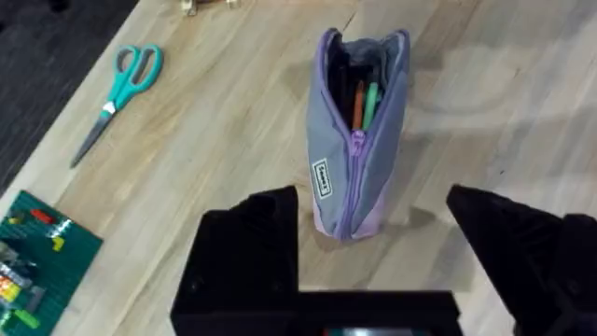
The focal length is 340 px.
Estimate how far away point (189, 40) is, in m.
0.49
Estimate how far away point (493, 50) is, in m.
0.41
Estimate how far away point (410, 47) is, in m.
0.42
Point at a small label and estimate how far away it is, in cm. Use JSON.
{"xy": [320, 166], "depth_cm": 35.3}
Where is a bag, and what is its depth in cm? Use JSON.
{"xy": [351, 152], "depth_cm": 31.1}
